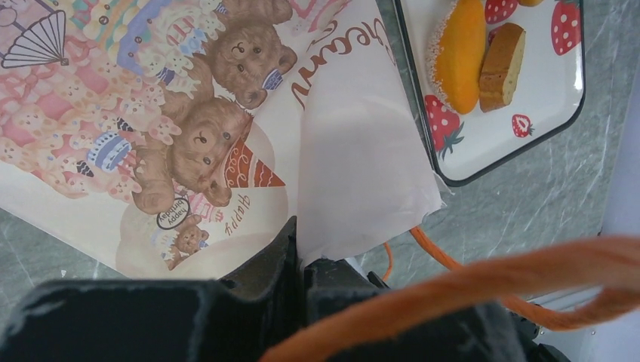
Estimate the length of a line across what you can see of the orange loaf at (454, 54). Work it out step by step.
True size ≈ 5.6 cm
Endpoints: (427, 51), (482, 58)
Size in the image = √((482 - 427)² + (58 - 51)²) = 55 px
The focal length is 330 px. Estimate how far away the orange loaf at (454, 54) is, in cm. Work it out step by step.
Distance = focal length × true size / size in the image = 330 × 5.6 / 55 = 33.6 cm
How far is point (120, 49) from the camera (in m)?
0.270
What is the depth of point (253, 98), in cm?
29.6
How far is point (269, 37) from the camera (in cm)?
29.9
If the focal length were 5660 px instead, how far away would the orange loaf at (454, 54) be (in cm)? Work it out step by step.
Distance = focal length × true size / size in the image = 5660 × 5.6 / 55 = 576.3 cm
